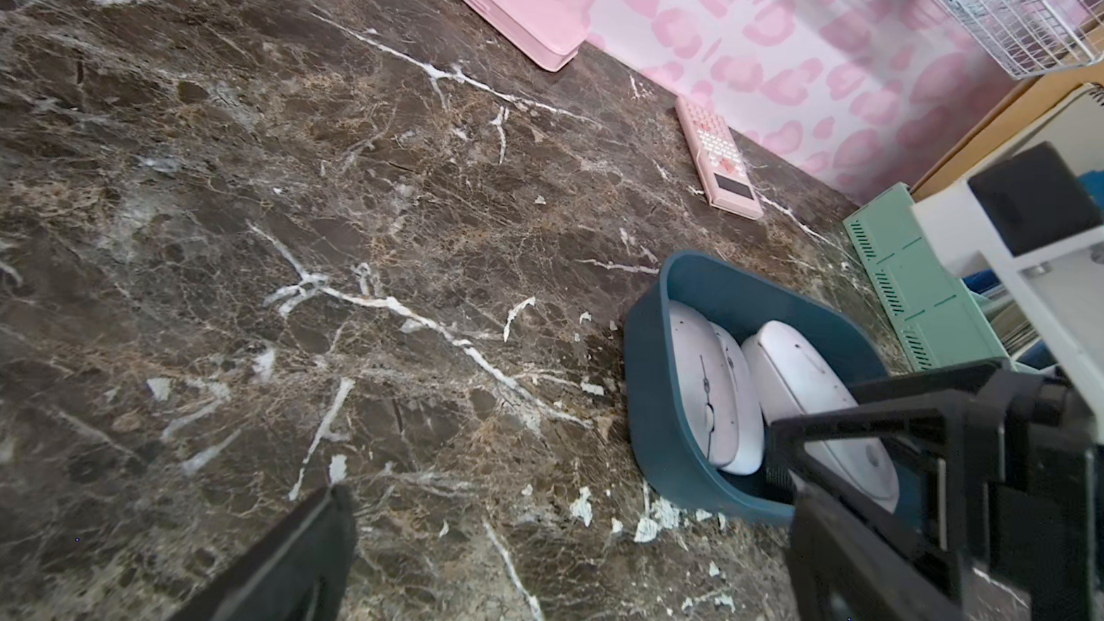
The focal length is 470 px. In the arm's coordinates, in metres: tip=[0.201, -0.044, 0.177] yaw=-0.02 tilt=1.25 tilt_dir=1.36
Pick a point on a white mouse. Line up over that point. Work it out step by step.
White mouse: at (797, 383)
Where the gripper would land: (381, 608)
Offset right in the picture ≈ 0.144 m
Offset up in the picture ≈ 0.075 m
Picture right, in the arm's axes = (cos(yaw), sin(yaw)) = (cos(-0.02), sin(-0.02)) = (1.000, -0.020)
Picture up, in the arm's axes = (-sin(yaw), cos(yaw)) = (0.020, 1.000)
Move = offset right * picture right + offset up * picture up = 0.144 * (1.000, -0.020) + 0.075 * (0.020, 1.000) = (0.145, 0.072) m
Goal = tip + move = (0.201, -0.044) + (0.145, 0.072) = (0.346, 0.028) m
Length of the move = sqrt(0.145^2 + 0.072^2) = 0.162 m
Lined up before moving (within 0.02 m)? 0.162 >= 0.02, so no
